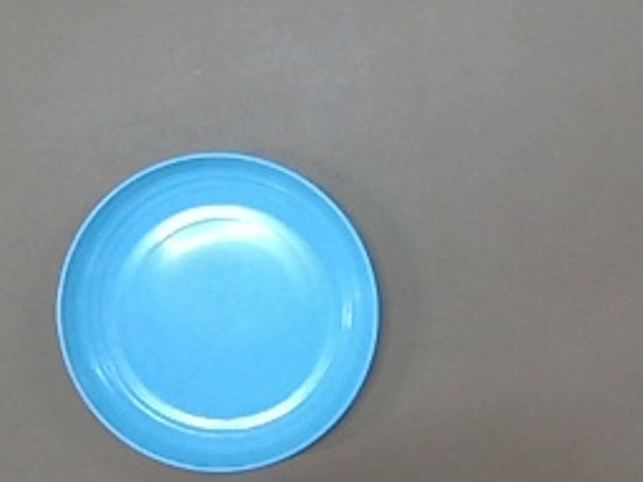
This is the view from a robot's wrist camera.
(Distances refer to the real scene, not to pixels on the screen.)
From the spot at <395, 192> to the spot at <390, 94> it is 6.2 centimeters.
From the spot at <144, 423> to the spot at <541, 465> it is 25.6 centimeters.
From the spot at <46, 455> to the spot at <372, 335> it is 22.6 centimeters.
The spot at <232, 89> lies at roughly 62.2 centimeters from the camera.
